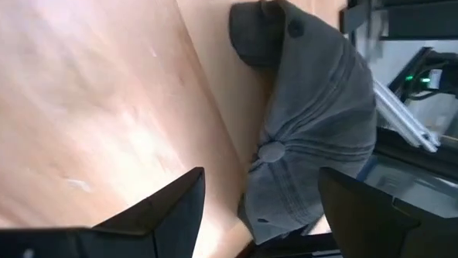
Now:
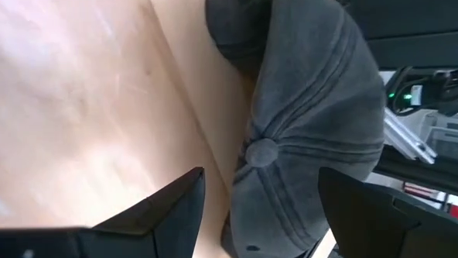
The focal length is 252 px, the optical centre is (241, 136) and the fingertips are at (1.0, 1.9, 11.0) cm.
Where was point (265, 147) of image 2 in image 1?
[274, 148]
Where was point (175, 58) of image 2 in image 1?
[203, 69]
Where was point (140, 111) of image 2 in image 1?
[176, 113]
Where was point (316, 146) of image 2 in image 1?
[317, 147]
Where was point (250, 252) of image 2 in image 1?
[260, 223]
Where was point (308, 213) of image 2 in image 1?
[308, 197]
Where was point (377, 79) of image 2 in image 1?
[372, 95]
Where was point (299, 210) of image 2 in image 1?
[301, 194]
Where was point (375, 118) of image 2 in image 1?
[367, 127]
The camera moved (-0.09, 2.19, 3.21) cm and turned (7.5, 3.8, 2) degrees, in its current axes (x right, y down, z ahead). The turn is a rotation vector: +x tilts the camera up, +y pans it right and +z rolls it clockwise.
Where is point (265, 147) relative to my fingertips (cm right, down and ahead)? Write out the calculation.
Same point in image 1: (274, 148)
Lens distortion: small
With the camera's turn undone = (274, 148) rotated by (-7.5, -3.8, -2) degrees = (258, 180)
Shift in y = 180 - 147 = 33 px
Pixels from centre = 180 - 136 = 44 px
Depth = (focal length * move down - pixels from centre * move ahead) / shift = (252 * 2.19 - 44 * 3.21) / 33 = (551.88 - 141.24) / 33 = 410.64 / 33 = 12.4 cm
Right of the camera = (x - centre x) * depth / focal length = (265 - 241) * 12.4 / 252 = 1.2 cm
Down from the camera = (y - centre y) * depth / focal length = (147 - 136) * 12.4 / 252 = 0.5 cm
From the fingertips = (right, down, depth) - fingertips = (1.2, 0.5, 12.4) - (1.0, 1.9, 11.0) = (0.2, -1.4, 1.4) cm
Between the fingers? no
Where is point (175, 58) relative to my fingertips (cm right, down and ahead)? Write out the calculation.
Same point in image 1: (203, 69)
Lens distortion: small
With the camera's turn undone = (203, 69) rotated by (-7.5, -3.8, -2) degrees = (185, 104)
Shift in y = 104 - 58 = 46 px
Pixels from centre = 104 - 136 = -32 px
Depth = (focal length * move down - pixels from centre * move ahead) / shift = (252 * 2.19 - (-32) * 3.21) / 46 = (551.88 - (-102.72)) / 46 = 654.6 / 46 = 14.2 cm
Right of the camera = (x - centre x) * depth / focal length = (175 - 241) * 14.2 / 252 = -3.7 cm
Down from the camera = (y - centre y) * depth / focal length = (58 - 136) * 14.2 / 252 = -4.4 cm
From the fingertips = (right, down, depth) - fingertips = (-3.7, -4.4, 14.2) - (1.0, 1.9, 11.0) = (-4.7, -6.3, 3.2) cm
Between the fingers? no
